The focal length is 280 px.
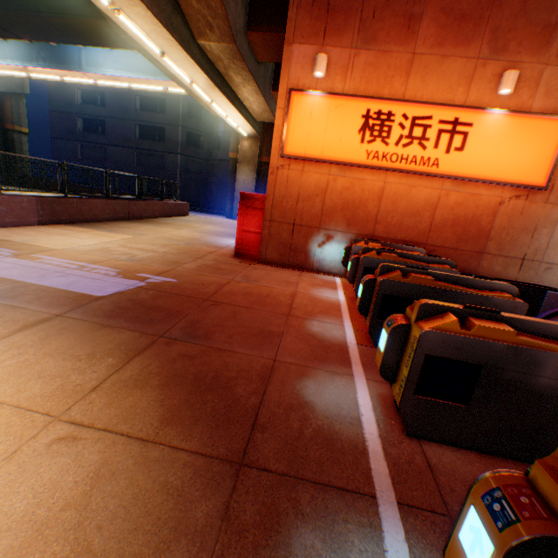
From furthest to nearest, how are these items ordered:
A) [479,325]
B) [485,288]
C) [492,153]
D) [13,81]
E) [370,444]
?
[13,81], [492,153], [485,288], [370,444], [479,325]

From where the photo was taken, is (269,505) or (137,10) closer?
(269,505)

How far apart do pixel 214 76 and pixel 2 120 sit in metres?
24.0

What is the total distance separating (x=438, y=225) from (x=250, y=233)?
5375mm

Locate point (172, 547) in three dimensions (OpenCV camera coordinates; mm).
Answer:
(-588, 1476, 1536)

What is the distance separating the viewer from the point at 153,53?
966cm

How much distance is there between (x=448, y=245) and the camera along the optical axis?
25.6 ft

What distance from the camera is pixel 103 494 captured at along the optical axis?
1.74m

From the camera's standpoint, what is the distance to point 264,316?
473 centimetres

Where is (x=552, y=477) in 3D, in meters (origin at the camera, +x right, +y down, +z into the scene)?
(0.99, 0.72, 1.01)

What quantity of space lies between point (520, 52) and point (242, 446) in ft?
32.5

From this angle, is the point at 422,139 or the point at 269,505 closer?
the point at 269,505

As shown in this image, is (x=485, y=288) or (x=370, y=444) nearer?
(x=370, y=444)

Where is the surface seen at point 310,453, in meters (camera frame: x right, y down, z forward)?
(0.26, 1.40, 2.24)

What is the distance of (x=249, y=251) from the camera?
29.1 ft

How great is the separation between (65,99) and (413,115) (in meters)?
42.2

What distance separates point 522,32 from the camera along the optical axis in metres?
6.45

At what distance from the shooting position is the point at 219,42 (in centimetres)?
955

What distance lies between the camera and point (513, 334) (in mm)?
2230

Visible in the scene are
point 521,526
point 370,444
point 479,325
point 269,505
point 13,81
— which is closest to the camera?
point 521,526

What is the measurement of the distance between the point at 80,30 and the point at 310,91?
11.8 metres

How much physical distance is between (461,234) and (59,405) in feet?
29.5

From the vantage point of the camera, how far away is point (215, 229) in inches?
588
